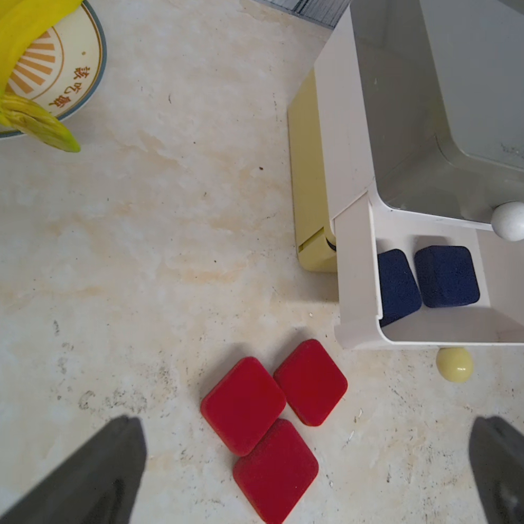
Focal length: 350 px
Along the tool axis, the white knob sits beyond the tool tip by 17 cm.
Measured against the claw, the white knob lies right.
